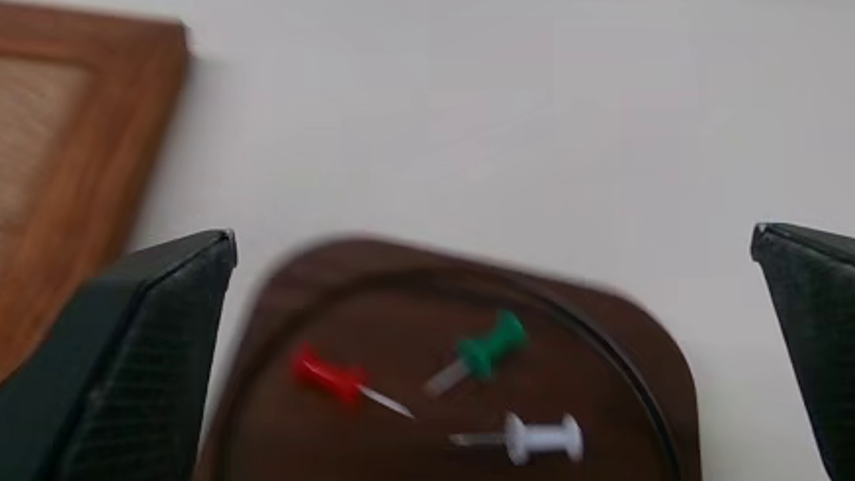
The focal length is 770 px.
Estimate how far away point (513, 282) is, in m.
0.17
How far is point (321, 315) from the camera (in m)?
0.16
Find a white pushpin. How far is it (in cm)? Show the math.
Position in the image: (527, 438)
Edge pixels: (450, 438), (582, 438)
Span in pixels = 582 - 450 = 132 px
Physical span ≈ 2.6 cm
Distance from the camera = focal length · physical span / span in pixels = 770 · 2.6 / 132 = 15.2 cm
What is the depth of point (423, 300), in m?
0.16
